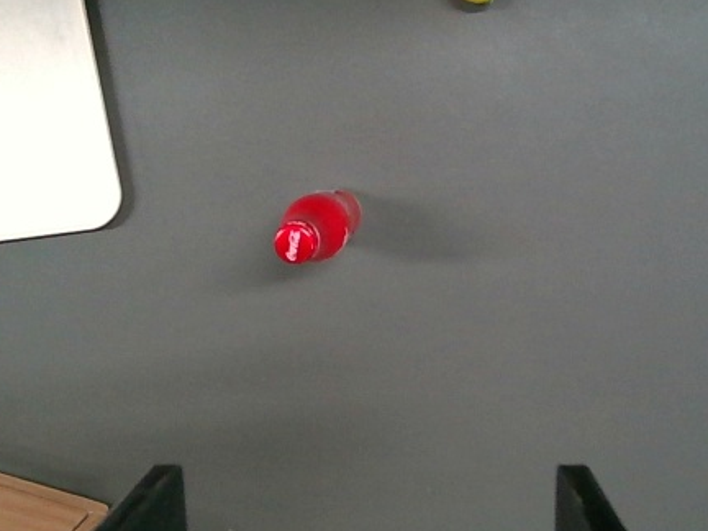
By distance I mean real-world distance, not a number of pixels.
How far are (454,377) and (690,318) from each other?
238 mm

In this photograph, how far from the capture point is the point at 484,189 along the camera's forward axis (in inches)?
22.99

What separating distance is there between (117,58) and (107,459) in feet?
1.308

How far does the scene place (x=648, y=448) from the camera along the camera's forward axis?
62.1 centimetres

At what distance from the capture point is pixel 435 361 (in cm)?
62.0

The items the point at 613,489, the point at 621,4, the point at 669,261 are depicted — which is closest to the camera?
the point at 621,4

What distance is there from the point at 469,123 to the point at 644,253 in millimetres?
209

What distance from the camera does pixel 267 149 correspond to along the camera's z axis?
595 millimetres

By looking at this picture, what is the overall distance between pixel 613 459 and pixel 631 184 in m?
0.280

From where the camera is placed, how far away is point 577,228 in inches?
22.97

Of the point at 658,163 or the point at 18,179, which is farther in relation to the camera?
the point at 18,179

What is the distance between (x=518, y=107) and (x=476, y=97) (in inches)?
1.58

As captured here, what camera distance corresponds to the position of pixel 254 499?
66.3 cm

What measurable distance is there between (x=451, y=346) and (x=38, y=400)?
1.377ft

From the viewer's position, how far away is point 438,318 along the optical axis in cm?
61.2

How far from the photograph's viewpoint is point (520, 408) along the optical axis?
0.623 meters

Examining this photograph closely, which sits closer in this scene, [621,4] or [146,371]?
[621,4]

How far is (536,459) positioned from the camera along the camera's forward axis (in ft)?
2.074

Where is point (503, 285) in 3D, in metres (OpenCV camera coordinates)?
(0.145, 0.020, 0.600)

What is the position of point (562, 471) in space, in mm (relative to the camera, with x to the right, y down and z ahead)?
(45, 44, 132)

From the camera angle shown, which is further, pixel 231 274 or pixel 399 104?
pixel 231 274

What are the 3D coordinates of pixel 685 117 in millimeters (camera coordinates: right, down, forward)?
(305, -136, 554)

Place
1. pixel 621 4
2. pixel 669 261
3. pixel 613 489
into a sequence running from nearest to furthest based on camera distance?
pixel 621 4
pixel 669 261
pixel 613 489
